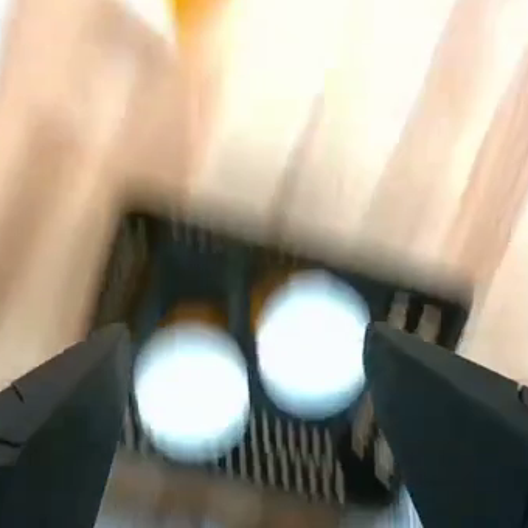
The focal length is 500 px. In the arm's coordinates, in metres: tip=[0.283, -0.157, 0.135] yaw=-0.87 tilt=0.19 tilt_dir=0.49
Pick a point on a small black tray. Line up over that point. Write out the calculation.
Small black tray: pixel (177, 263)
Going straight down, the gripper lands at: (214, 246)
Gap right in the picture ≈ -0.018 m
Gap up in the picture ≈ -0.008 m
Picture right, in the arm's axes = (cos(yaw), sin(yaw)) = (cos(-0.87), sin(-0.87)) = (0.645, -0.764)
Picture up, in the arm's axes = (-sin(yaw), cos(yaw)) = (0.764, 0.645)
Move = gap right × picture right + gap up × picture up = -0.018 × (0.645, -0.764) + (-0.008) × (0.764, 0.645) = (-0.018, 0.009) m
Goal = tip + move = (0.283, -0.157) + (-0.018, 0.009) = (0.265, -0.148) m
Length of the move = √((-0.018)² + 0.009²) = 0.02012 m
Lined up before moving (within 0.02 m)? 0.02012 ≥ 0.02, so no
